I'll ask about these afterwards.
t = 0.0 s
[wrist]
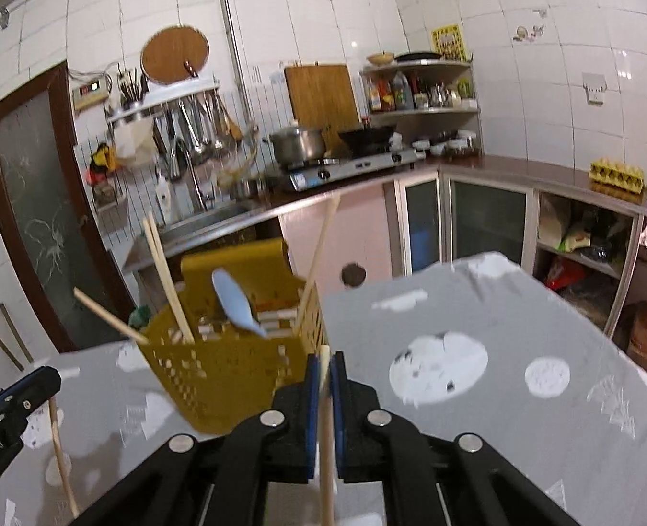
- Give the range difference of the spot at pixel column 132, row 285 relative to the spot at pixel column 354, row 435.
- about 1.30m
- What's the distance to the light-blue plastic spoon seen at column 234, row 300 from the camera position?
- about 0.25m
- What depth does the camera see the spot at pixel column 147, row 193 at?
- about 1.29m
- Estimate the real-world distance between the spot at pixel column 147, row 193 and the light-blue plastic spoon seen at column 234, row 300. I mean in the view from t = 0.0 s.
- about 1.39m
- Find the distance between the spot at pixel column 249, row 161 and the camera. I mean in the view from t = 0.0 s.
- about 1.47m
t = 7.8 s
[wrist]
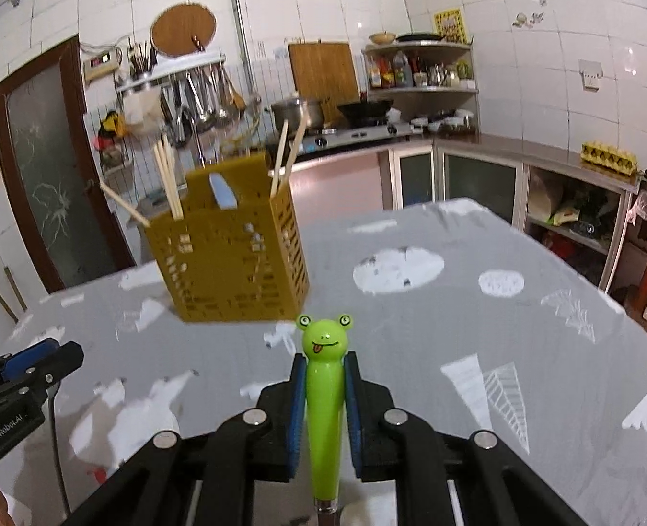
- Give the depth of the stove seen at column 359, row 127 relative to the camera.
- about 1.40m
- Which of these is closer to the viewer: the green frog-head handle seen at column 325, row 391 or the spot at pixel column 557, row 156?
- the green frog-head handle seen at column 325, row 391
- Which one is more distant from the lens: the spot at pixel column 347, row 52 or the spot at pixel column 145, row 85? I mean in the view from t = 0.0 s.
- the spot at pixel column 347, row 52
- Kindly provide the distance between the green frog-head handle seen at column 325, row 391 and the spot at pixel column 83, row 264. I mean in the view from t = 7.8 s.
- about 1.88m
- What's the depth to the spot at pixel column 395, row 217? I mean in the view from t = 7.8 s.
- about 0.49m
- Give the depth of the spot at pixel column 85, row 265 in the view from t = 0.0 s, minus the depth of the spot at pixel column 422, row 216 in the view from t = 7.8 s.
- 0.74m
